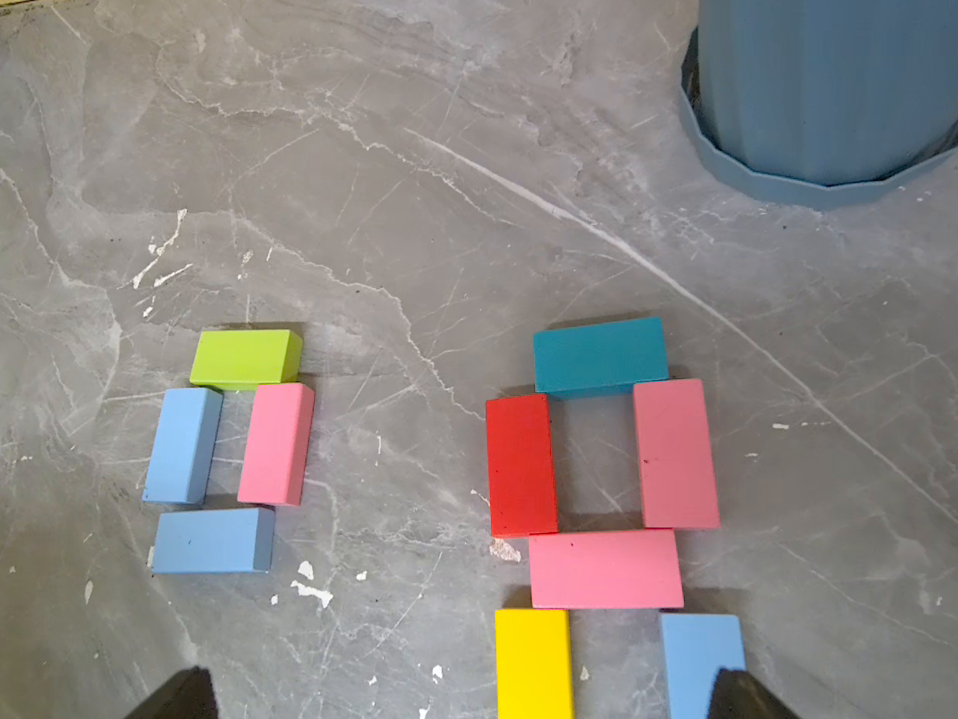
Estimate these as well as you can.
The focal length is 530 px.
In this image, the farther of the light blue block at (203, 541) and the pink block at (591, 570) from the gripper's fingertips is the light blue block.
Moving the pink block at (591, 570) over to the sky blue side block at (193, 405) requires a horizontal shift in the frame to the left.
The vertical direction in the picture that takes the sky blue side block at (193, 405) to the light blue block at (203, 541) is down.
